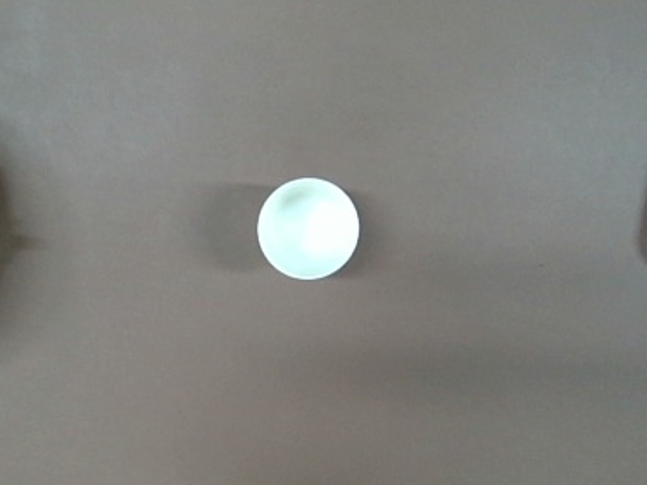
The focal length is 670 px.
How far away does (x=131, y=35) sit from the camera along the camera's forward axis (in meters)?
0.566

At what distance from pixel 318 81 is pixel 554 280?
0.276 meters

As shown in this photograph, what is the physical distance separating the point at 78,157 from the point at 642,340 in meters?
0.536

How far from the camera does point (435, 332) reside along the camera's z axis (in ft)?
2.031

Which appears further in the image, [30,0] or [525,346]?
[525,346]

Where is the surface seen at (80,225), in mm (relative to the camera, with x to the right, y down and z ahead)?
(-216, -15, 577)

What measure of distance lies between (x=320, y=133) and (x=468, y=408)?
11.28 inches

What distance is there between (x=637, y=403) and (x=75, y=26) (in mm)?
609

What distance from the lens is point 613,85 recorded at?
0.613 metres

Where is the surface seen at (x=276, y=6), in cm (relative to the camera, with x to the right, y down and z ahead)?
(-4.1, -19.8, 57.7)

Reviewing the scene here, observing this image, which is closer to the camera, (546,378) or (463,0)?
(463,0)

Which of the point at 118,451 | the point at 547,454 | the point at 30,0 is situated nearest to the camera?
the point at 30,0

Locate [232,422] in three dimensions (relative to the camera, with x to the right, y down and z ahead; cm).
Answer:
(-8.5, 16.7, 60.8)

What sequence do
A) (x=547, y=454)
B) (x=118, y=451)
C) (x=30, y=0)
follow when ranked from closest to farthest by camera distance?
(x=30, y=0), (x=118, y=451), (x=547, y=454)

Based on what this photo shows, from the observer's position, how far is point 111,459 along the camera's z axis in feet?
1.969

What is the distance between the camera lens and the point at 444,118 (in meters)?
0.601

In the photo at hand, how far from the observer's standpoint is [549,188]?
0.616 metres

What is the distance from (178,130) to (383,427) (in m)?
0.328

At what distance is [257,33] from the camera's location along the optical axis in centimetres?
57.7

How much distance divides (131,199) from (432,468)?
37.4cm

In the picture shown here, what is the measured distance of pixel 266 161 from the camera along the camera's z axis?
58.9 cm

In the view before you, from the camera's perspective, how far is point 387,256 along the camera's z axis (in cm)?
60.8
